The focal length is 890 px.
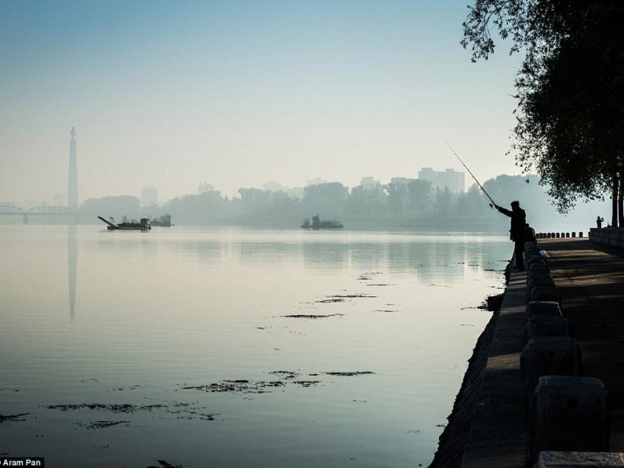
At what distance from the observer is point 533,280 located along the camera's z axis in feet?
62.3

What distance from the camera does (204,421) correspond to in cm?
1587

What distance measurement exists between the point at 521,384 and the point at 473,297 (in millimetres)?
33285

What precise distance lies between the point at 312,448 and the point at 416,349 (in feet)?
40.0

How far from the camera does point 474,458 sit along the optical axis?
8.03m

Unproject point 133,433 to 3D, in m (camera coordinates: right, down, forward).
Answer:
(-2.98, 3.34, 14.88)

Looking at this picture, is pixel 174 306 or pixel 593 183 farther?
pixel 593 183

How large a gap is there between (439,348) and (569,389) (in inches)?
786

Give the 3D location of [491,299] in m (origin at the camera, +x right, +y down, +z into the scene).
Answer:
(7.66, 2.78, 37.98)

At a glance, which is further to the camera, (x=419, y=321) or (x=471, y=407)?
(x=419, y=321)

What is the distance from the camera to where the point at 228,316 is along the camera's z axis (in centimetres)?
3460

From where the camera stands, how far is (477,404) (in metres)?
10.3

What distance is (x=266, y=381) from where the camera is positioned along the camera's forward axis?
20191mm

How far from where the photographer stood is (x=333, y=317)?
33810 millimetres

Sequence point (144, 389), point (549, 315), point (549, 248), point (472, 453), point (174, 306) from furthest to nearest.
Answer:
point (549, 248), point (174, 306), point (144, 389), point (549, 315), point (472, 453)

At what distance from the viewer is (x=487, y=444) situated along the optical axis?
842cm

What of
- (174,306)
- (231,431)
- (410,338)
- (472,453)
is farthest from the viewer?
(174,306)

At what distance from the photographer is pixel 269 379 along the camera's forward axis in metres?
20.5

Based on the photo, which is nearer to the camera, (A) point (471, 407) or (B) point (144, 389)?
(A) point (471, 407)

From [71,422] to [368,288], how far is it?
33946mm

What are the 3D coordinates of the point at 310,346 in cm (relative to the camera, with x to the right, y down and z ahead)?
(-6, 329, 2591)

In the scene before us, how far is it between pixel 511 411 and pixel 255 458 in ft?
16.8

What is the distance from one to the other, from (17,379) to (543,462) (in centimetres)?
1725
